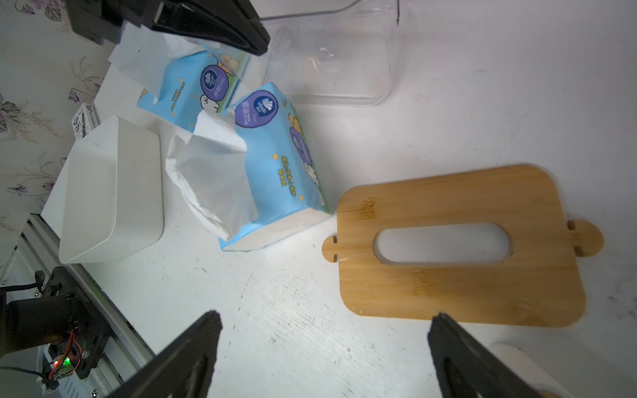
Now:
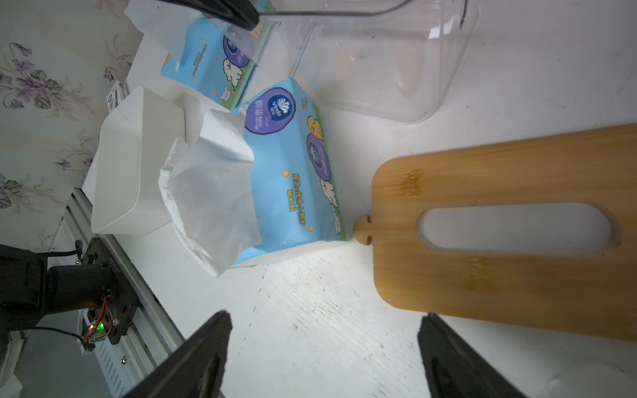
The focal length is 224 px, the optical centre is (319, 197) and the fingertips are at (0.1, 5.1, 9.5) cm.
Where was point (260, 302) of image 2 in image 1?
[240, 320]
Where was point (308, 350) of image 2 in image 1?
[285, 361]
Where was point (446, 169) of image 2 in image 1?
[394, 197]
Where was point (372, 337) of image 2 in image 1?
[340, 343]
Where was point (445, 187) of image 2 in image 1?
[394, 211]
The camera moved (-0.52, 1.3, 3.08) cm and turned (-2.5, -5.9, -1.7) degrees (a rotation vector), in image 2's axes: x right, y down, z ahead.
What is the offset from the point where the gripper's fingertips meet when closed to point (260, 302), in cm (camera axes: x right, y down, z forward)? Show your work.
Match in image 1: (240, 320)
Lens distortion: small
Corrected for the turn = (240, 320) rotated by (2.5, 5.9, 1.7) degrees = (263, 302)
Shift in x = 263 - 260 = 3 px, too small to triangulate
Depth ≈ 23.1 cm
Right of the camera ≈ -6.1 cm
Down from the camera ≈ 10.1 cm
From the fingertips = (right, down, depth) - fingertips = (-6.1, 10.1, 23.1) - (0.1, 5.1, 9.5) = (-6.2, 5.0, 13.6) cm
If I closed now, would that point be between the fingertips? no
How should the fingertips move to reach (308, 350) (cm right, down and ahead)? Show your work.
Match in image 1: (285, 361)
Lens distortion: small
Corrected for the turn = (285, 361) rotated by (2.5, 5.9, 1.7) degrees = (304, 344)
Shift in y = 344 - 350 = -6 px, too small to triangulate
Depth ≈ 20.0 cm
Right of the camera ≈ -1.1 cm
Down from the camera ≈ 12.8 cm
From the fingertips = (right, down, depth) - fingertips = (-1.1, 12.8, 20.0) - (0.1, 5.1, 9.5) = (-1.2, 7.7, 10.5) cm
If I closed now, would that point be between the fingertips? no
